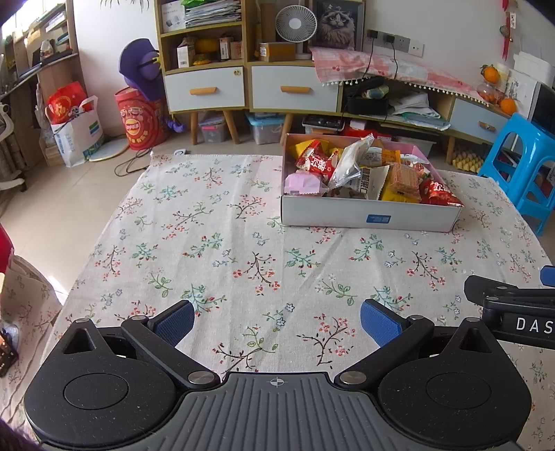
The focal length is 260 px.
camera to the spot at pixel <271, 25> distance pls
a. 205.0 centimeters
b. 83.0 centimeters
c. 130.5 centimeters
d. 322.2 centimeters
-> b
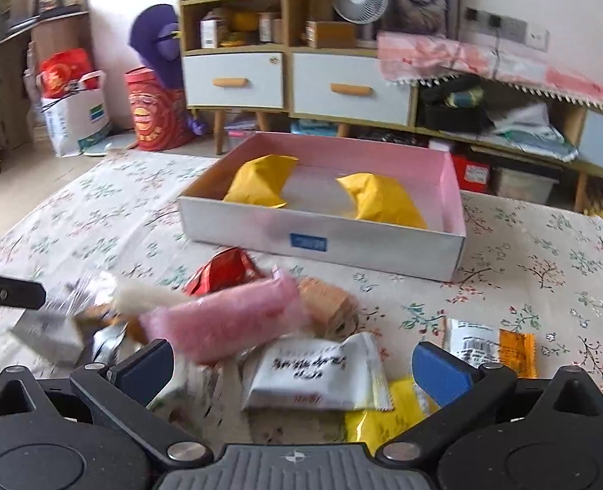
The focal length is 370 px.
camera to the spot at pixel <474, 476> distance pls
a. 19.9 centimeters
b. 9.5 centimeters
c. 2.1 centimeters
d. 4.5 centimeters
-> d
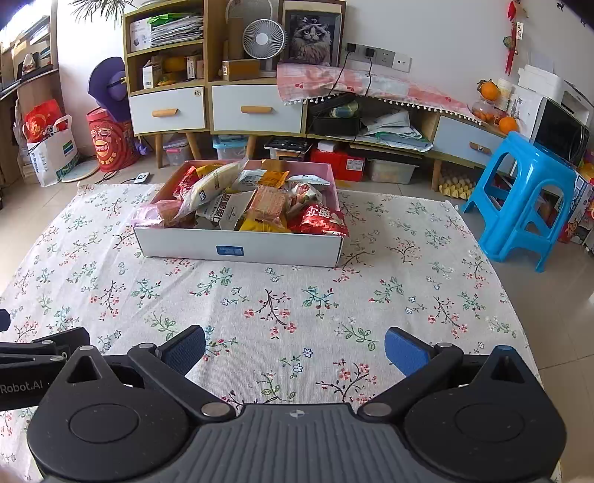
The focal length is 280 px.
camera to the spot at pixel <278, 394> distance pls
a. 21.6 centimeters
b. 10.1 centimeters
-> a
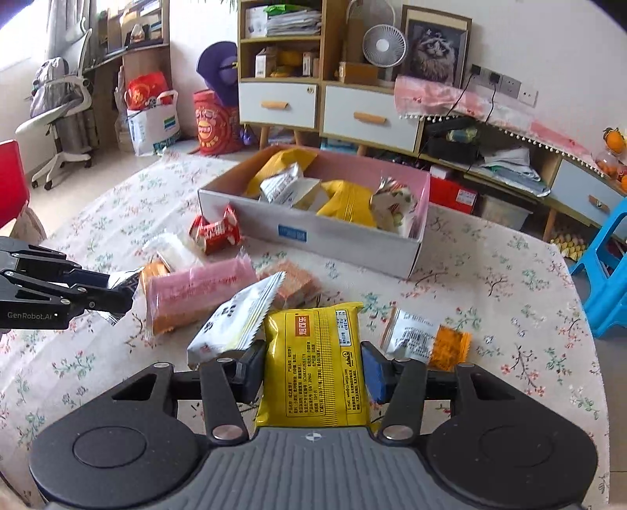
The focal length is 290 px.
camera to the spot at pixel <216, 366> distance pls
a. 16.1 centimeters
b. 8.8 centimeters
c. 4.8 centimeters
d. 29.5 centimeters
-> b
